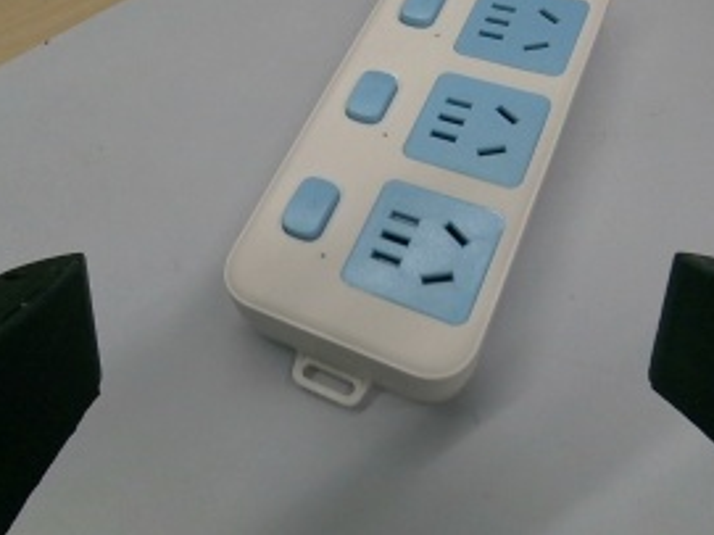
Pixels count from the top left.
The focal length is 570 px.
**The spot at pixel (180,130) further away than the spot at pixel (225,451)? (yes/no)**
Yes.

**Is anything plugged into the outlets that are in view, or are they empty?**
They are empty

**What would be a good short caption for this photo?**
Power strip between gripper fingers

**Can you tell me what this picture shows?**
A white power strip with light blue sockets and switches lies on a pale grey surface, with dark gripper fingers at the left and right edges.

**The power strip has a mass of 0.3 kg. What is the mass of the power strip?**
0.3 kg

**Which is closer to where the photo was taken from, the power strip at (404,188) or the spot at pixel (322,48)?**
The power strip at (404,188).

